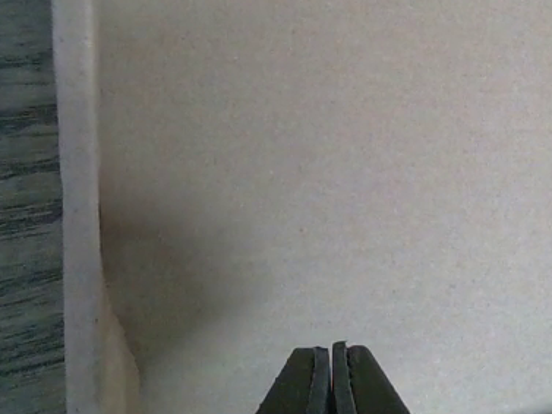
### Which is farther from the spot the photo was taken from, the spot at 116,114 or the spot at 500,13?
spot at 500,13

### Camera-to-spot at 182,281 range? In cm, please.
11.7

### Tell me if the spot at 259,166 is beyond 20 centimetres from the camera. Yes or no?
No

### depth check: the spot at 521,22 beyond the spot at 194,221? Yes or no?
Yes

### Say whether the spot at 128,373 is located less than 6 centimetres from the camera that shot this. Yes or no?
No

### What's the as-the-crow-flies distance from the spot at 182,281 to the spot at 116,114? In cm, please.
3.5

